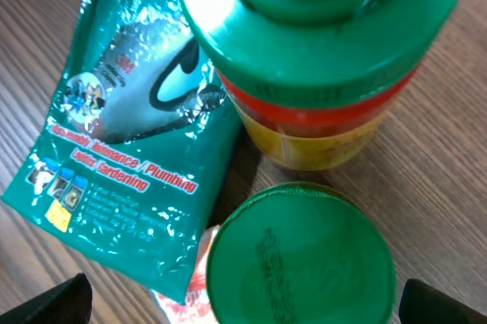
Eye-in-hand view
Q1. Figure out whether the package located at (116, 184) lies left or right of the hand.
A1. left

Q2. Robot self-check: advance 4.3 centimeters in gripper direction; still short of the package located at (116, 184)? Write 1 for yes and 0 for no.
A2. 1

